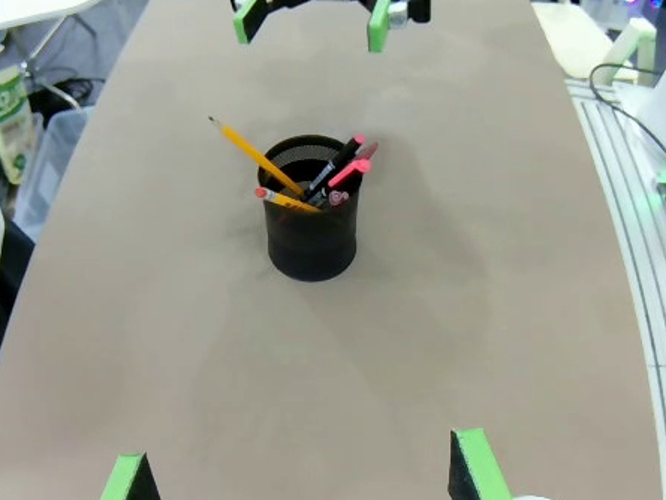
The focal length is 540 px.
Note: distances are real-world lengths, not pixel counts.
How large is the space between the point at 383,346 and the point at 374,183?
0.590 ft

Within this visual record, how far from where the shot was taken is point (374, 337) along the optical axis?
0.455 meters

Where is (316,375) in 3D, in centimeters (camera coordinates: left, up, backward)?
(1.3, -10.2, -43.6)

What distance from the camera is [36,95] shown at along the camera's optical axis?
1.932 meters

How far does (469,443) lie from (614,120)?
86.8 cm

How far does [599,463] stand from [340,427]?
0.222m

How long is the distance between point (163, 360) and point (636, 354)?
429 mm

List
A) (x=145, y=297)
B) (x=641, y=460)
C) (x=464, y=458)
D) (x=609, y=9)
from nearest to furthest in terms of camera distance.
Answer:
(x=464, y=458), (x=641, y=460), (x=145, y=297), (x=609, y=9)

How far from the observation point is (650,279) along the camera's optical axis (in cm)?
65.0

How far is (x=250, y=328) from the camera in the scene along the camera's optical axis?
45.8cm

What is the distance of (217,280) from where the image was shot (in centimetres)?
48.5

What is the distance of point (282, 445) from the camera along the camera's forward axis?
401 millimetres

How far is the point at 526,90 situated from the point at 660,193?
29.2cm

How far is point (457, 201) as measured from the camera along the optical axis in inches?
21.29

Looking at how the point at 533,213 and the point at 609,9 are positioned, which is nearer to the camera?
the point at 533,213

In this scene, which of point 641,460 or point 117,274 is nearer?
point 641,460

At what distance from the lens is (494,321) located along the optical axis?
1.527 feet

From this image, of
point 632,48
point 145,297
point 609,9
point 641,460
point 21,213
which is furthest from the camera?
point 609,9

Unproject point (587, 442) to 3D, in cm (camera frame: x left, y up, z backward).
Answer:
(-21.6, -15.5, -40.2)

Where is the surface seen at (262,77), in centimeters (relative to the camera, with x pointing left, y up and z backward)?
(8.4, 21.6, -64.9)

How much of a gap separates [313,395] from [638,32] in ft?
2.958

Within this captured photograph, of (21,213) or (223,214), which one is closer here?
(223,214)

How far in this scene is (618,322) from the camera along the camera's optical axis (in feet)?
1.531
